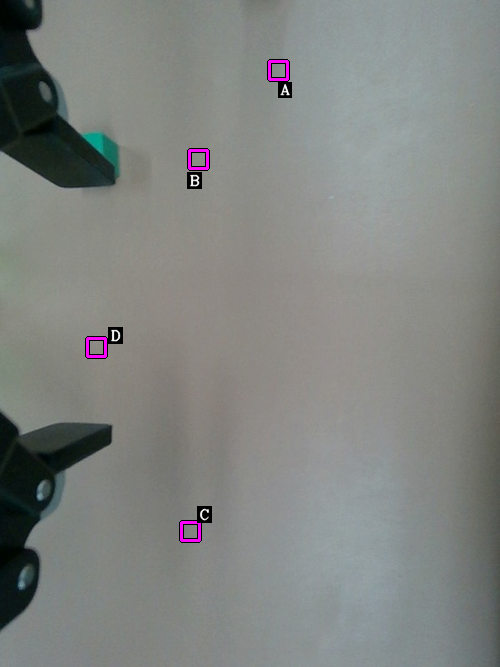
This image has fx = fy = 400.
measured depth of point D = 0.653 m
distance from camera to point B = 0.602 m
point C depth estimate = 0.645 m
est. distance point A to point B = 0.169 m
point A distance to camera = 0.572 m
